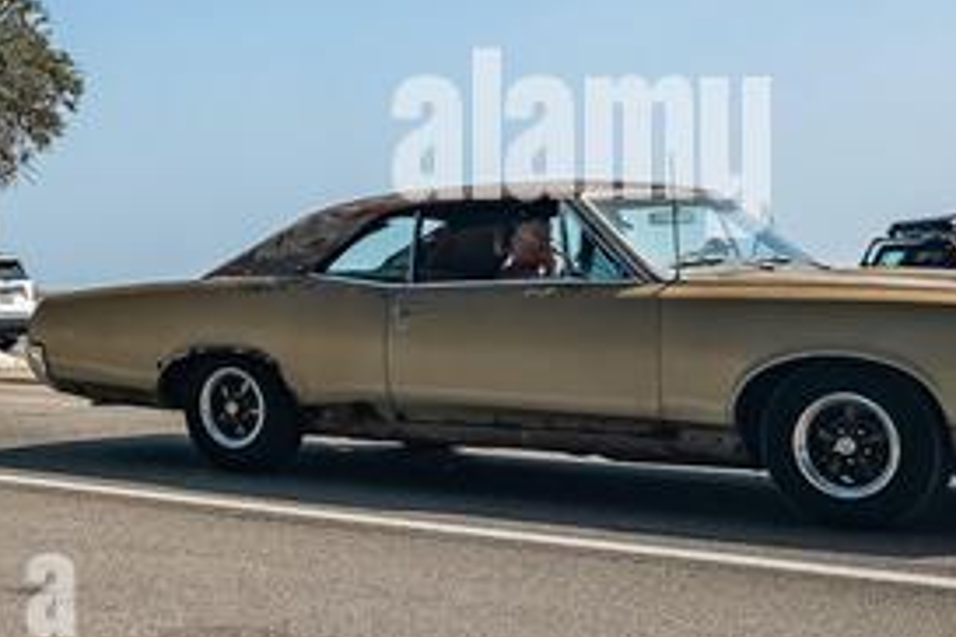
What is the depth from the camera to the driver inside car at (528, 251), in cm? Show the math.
Opposite edges: (528, 218), (528, 277)
Physical size across the line of sight ≈ 31.7 cm
Size in pixels = 277 − 218 = 59 px
Focal length ≈ 1710 px
Distance from the camera = focal length × physical size ÷ size in pixels = 1710 × 31.7 ÷ 59 = 918.8 cm
